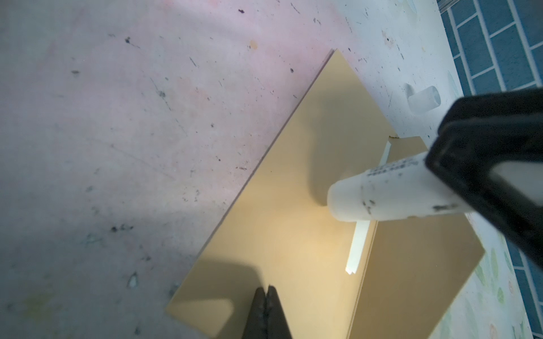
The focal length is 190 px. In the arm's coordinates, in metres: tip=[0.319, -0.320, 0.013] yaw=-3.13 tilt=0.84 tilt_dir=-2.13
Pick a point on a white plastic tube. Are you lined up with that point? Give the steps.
White plastic tube: at (396, 191)
Where the gripper would land, going straight down: (256, 292)
Error right in the image ≈ 0.039 m
Error up in the image ≈ 0.044 m
Image right, in the arm's axes = (cos(yaw), sin(yaw)) = (cos(-3.13), sin(-3.13)) = (-1.000, -0.012)
Image up, in the arm's axes = (-sin(yaw), cos(yaw)) = (0.012, -1.000)
Move = error right × image right + error up × image up = 0.039 × (-1.000, -0.012) + 0.044 × (0.012, -1.000) = (-0.038, -0.044) m
Goal = tip + move = (0.319, -0.320) + (-0.038, -0.044) = (0.281, -0.364) m
Distance to move = √((-0.038)² + (-0.044)²) = 0.058 m
Lined up (within 0.02 m)? 0.058 ≥ 0.02, so no
